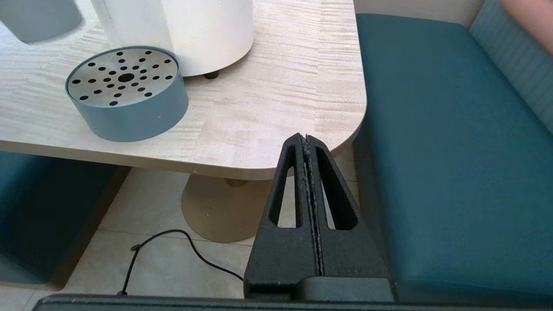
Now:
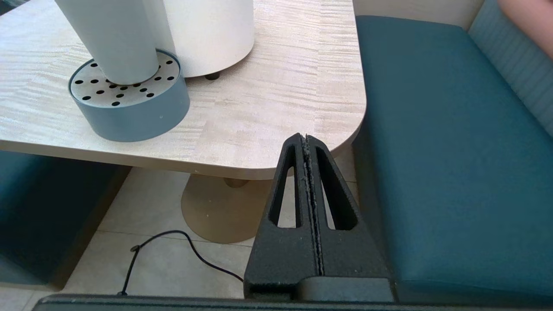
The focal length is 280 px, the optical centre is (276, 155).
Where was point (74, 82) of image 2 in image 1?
[71, 81]
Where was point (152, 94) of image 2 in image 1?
[150, 93]
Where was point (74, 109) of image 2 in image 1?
[72, 108]
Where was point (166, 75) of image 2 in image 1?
[165, 74]
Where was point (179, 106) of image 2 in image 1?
[177, 105]
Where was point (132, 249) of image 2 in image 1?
[132, 249]
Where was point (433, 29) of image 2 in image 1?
[434, 27]
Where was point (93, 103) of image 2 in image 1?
[90, 103]
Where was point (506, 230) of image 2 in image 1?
[507, 230]
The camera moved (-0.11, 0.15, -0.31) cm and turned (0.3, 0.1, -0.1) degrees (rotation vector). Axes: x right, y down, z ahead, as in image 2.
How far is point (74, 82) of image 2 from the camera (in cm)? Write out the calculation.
Match in image 1: (71, 81)
Lens distortion: small
Corrected for the turn = (71, 81) rotated by (-0.3, -0.1, 0.1) degrees = (71, 82)
Parallax in x = 71 − 74 = -3 px, too small to triangulate
Depth ≈ 30.8 cm
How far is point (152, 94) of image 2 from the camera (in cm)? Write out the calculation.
Match in image 1: (150, 93)
Lens distortion: small
Corrected for the turn = (150, 93) rotated by (-0.3, -0.1, 0.1) degrees = (150, 94)
Parallax in x = 150 − 152 = -2 px, too small to triangulate
Depth ≈ 29.9 cm
